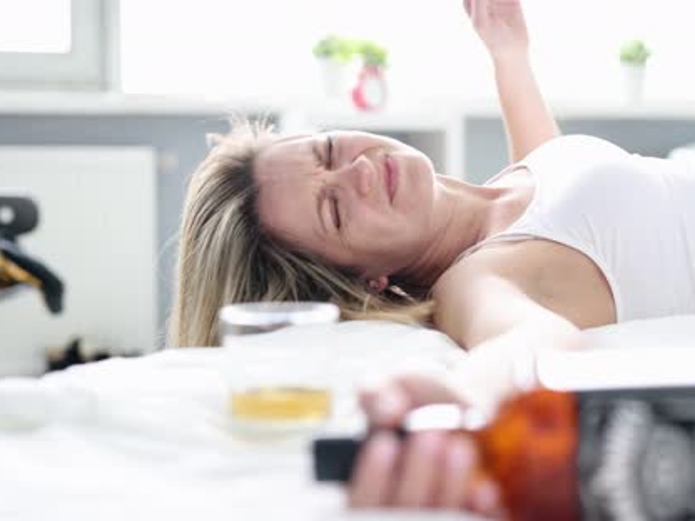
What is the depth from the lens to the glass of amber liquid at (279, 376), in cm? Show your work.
Edges: (277, 302), (277, 435)
Physical size parallel to the image plane ≈ 8.9 cm
Size in the image = 435 - 302 = 133 px
Focal length ≈ 1110 px
Depth = focal length * physical size / size in the image = 1110 * 8.9 / 133 = 74.3 cm
